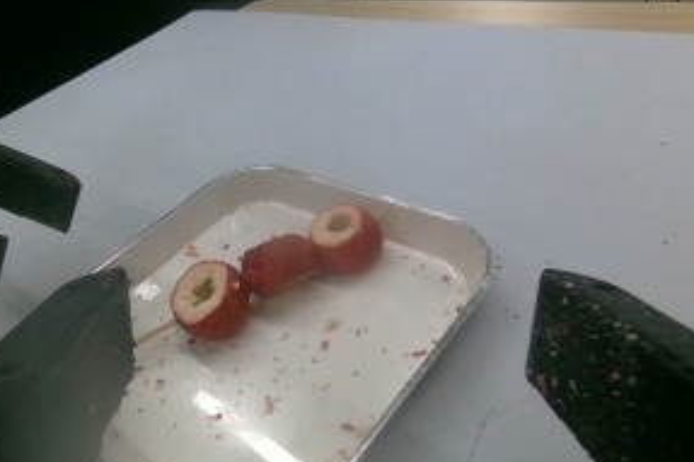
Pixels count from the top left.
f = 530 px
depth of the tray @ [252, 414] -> 18.0 cm
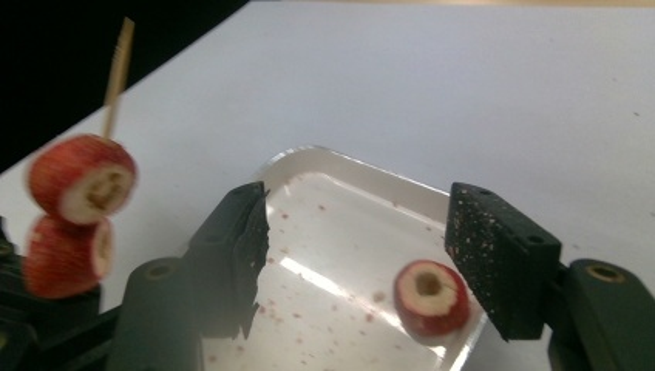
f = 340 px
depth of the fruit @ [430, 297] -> 13.3 cm
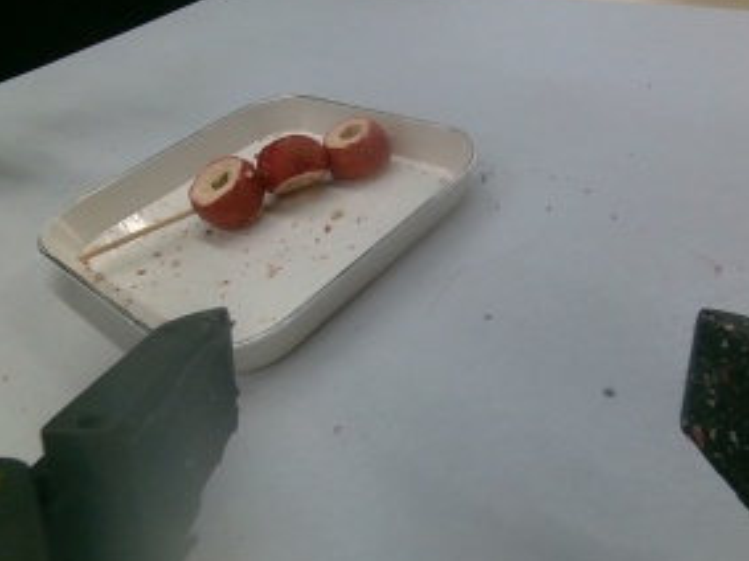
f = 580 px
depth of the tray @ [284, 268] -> 22.0 cm
